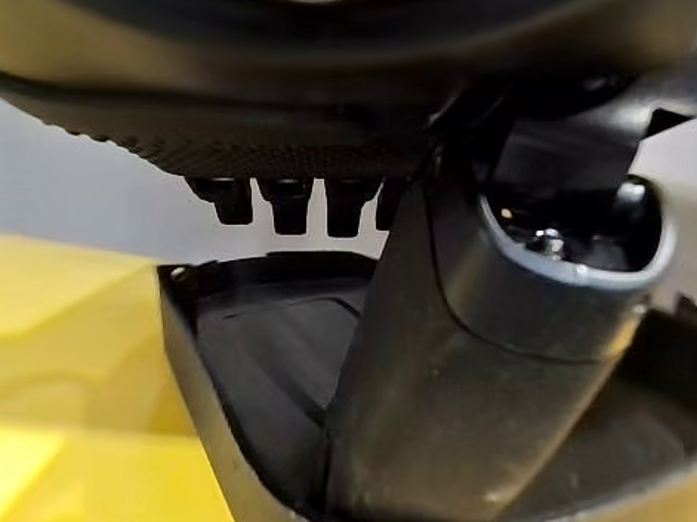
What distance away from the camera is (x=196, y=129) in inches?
2.58

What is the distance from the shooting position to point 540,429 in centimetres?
7.3

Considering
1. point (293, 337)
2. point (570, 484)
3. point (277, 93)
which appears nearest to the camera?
point (277, 93)

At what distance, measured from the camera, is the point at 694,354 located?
5.59 inches

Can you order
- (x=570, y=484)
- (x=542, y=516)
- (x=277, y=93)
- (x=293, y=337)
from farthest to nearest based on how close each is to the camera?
(x=293, y=337)
(x=570, y=484)
(x=542, y=516)
(x=277, y=93)

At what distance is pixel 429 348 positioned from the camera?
7.0 centimetres

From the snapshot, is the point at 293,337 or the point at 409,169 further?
the point at 293,337

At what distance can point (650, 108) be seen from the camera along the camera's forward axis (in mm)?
62

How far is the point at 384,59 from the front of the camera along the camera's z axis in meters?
0.051

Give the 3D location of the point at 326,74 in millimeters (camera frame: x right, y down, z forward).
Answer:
(-3, -23, 54)

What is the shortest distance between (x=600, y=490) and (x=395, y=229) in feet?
0.291

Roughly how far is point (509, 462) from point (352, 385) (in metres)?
0.029

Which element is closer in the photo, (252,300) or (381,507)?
(381,507)

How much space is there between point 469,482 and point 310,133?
64mm

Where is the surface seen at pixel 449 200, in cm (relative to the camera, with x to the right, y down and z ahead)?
(1.4, -0.9, 6.5)

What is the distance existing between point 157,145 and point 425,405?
6.2 cm

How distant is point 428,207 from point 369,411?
3.9 centimetres

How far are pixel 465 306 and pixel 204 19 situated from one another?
4.9cm

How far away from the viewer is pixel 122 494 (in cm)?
12.1

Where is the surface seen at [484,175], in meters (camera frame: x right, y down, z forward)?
(0.019, -0.012, 0.064)

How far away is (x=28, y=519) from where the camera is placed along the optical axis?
0.368 feet

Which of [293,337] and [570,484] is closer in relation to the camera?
[570,484]

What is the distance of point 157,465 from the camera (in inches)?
5.07
